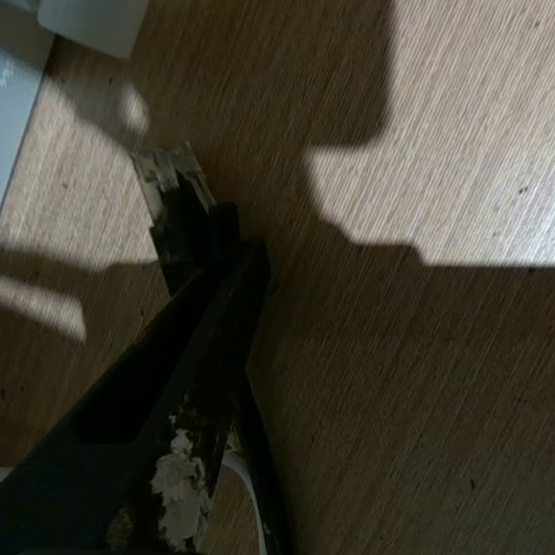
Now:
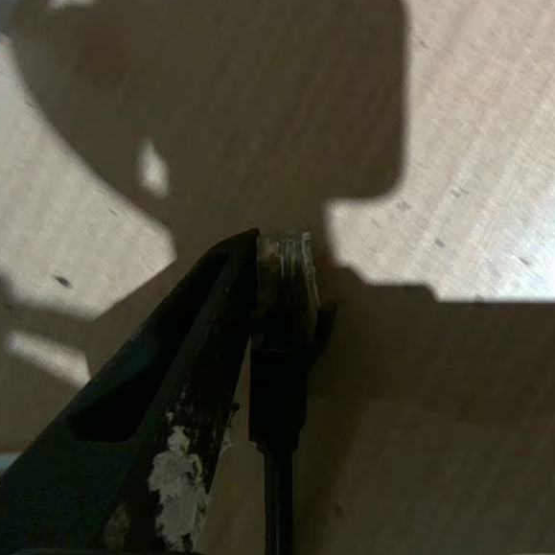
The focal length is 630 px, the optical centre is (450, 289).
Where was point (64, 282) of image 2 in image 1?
hidden
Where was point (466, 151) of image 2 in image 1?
out of view
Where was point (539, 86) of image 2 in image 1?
out of view
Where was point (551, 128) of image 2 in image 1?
out of view
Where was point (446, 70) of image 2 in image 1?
out of view
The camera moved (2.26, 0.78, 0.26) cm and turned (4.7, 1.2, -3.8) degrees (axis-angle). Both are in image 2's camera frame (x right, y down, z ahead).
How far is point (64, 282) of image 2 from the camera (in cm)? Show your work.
Match in image 1: hidden, so can't triangulate
Depth by eye: about 13.1 cm
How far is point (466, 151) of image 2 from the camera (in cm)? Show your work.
Match in image 1: out of view, so can't triangulate
Depth by eye: about 12.6 cm
